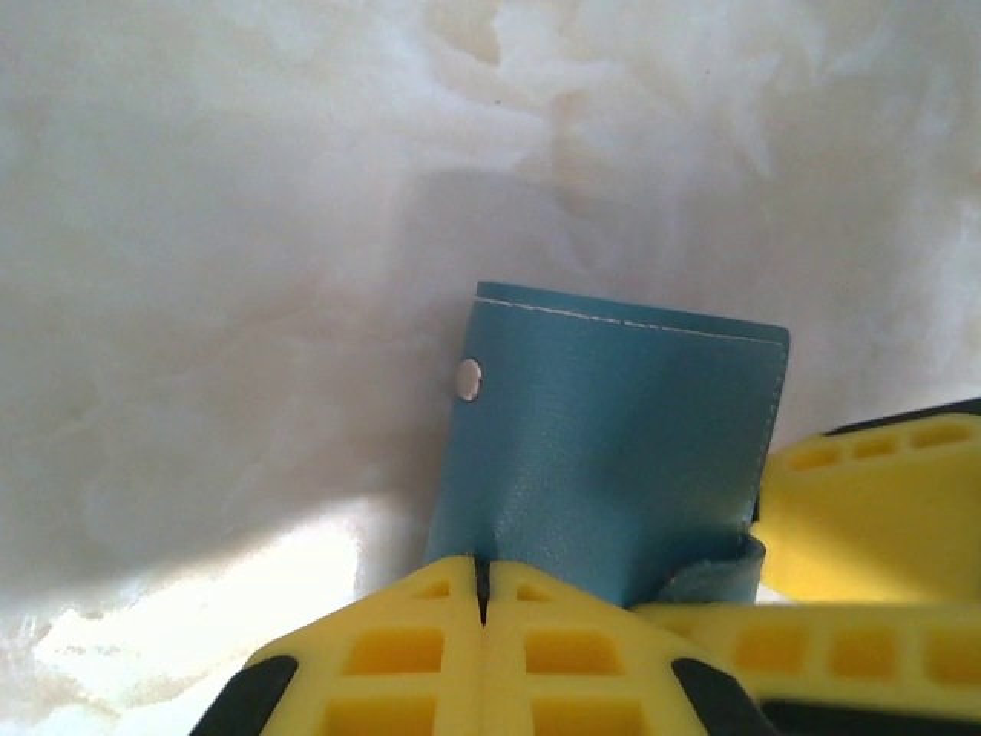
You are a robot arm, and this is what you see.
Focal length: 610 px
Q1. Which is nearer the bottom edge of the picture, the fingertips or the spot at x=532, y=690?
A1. The spot at x=532, y=690.

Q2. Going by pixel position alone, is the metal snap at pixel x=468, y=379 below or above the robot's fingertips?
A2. Above.

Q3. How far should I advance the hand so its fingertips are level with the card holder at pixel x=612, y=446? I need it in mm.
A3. 15

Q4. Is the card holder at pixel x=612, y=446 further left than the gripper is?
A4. No.

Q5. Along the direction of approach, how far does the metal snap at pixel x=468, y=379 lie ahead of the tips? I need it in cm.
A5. 1.7

